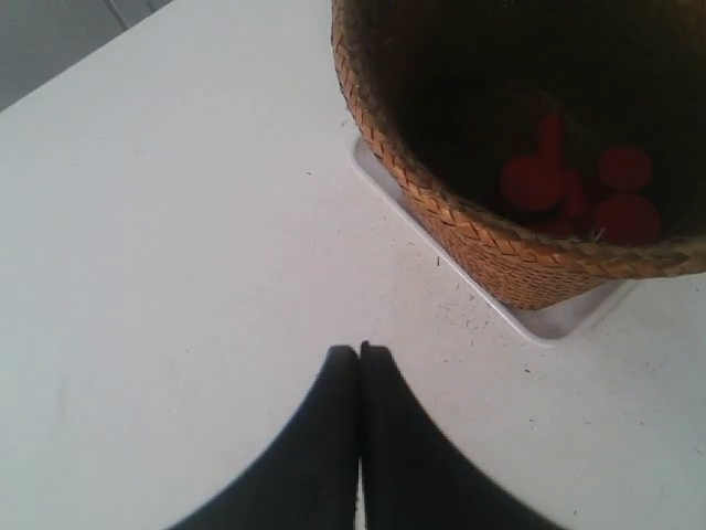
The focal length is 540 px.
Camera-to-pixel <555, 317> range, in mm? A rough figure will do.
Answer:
440mm
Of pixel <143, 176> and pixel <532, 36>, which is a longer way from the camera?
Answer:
pixel <143, 176>
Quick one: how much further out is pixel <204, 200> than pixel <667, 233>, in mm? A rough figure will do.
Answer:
171mm
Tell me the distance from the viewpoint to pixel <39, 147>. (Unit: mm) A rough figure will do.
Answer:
566mm
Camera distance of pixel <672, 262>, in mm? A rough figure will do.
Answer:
216mm
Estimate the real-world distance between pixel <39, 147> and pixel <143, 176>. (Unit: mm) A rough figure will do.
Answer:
124mm
